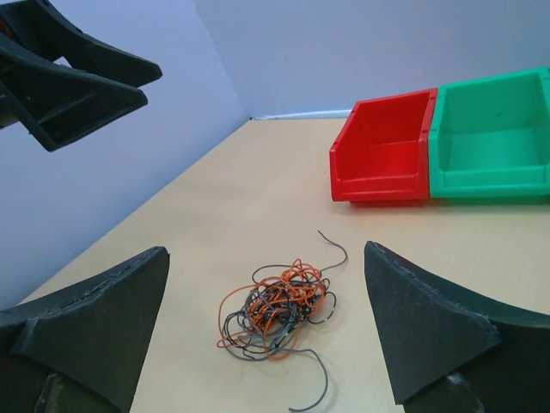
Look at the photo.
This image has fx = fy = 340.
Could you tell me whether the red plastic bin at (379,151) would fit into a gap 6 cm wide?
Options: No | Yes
No
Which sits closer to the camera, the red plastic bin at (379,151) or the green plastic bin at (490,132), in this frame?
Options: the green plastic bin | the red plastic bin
the green plastic bin
